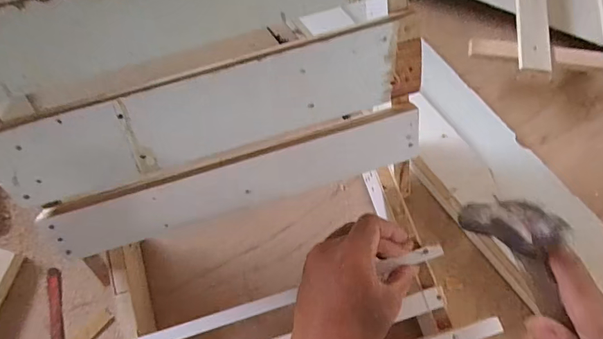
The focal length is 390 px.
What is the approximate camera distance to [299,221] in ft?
1.470

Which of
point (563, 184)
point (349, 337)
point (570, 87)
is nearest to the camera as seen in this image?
point (349, 337)

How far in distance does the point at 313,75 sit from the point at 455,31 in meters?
0.303

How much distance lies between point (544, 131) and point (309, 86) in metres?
0.330

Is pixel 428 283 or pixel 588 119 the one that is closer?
pixel 428 283

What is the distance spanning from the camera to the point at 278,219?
0.448 metres

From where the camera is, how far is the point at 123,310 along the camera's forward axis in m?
0.357

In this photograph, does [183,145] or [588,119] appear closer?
[183,145]

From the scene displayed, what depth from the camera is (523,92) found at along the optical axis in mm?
495

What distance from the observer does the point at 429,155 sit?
43.0 cm

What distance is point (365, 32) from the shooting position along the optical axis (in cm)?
29.6

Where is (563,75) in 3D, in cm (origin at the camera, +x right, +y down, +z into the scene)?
(31.8, -11.4, 49.3)

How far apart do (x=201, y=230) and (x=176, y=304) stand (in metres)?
0.080

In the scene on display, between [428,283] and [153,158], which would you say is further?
[428,283]

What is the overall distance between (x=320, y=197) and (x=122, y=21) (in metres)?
0.330

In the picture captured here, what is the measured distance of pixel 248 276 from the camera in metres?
0.424

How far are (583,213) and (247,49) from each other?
1.622 ft

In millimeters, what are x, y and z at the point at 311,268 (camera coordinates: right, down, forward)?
(8, 80, 316)

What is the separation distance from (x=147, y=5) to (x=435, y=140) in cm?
40.4

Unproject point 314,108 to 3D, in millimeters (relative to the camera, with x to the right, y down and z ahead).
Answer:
(10, -49, 319)

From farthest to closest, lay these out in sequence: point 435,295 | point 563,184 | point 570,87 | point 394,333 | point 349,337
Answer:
point 570,87
point 563,184
point 394,333
point 435,295
point 349,337

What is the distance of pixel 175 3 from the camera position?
0.549 metres

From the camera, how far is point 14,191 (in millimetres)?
282
